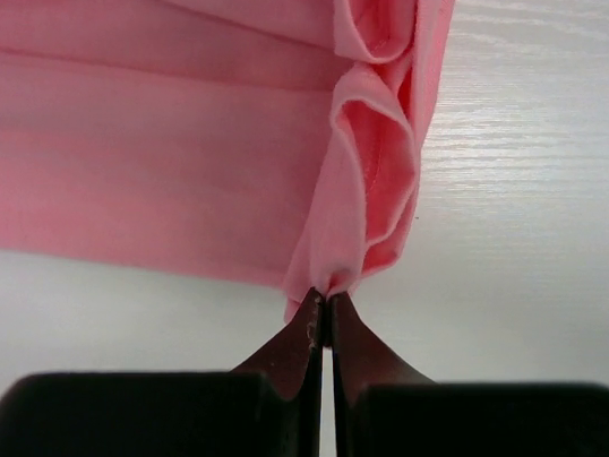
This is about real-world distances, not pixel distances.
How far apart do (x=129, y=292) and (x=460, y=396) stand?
202 mm

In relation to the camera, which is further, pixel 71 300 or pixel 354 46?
pixel 71 300

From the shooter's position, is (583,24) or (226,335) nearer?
(583,24)

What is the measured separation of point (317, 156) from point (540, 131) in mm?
86

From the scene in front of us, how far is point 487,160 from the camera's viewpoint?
0.563 ft

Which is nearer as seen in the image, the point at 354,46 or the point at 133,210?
the point at 354,46

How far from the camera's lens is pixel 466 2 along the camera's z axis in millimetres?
151

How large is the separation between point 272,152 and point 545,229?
0.386ft

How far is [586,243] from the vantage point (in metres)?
0.181

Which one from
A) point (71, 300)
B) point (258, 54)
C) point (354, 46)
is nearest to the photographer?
point (354, 46)

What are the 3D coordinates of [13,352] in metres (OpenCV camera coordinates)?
(-0.149, 0.063, 0.232)

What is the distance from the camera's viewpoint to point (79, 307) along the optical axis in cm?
21.6

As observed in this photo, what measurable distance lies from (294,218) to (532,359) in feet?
0.442

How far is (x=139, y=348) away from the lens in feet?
0.735

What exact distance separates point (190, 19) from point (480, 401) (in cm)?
16.0

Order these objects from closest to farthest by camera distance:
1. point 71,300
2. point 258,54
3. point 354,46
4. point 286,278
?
point 354,46 → point 258,54 → point 286,278 → point 71,300

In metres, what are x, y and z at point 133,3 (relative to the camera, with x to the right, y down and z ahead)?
(-0.059, -0.077, 0.157)

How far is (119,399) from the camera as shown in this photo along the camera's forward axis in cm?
3.4

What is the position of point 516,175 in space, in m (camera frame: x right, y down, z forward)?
(0.085, -0.021, 0.173)

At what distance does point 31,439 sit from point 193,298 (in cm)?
18.0

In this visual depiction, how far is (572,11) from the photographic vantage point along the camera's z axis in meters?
0.149

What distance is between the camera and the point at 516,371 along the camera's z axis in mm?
211

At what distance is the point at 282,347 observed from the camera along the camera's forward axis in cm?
9.4
